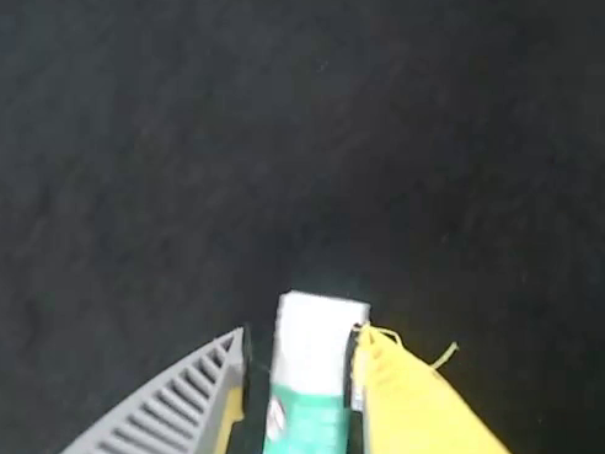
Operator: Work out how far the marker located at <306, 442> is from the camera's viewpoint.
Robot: 12.7 centimeters.
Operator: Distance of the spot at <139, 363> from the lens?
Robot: 15.5 centimeters.
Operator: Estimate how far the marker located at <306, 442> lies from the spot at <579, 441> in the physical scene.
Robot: 8.9 centimeters.
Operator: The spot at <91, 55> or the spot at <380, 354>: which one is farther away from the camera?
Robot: The spot at <91, 55>.
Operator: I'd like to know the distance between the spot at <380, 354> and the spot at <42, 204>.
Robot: 9.8 centimeters.
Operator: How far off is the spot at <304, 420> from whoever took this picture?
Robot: 12.8 centimeters.
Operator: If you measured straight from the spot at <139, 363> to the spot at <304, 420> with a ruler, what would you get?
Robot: 5.4 centimeters.
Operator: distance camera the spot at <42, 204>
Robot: 15.0 centimeters.
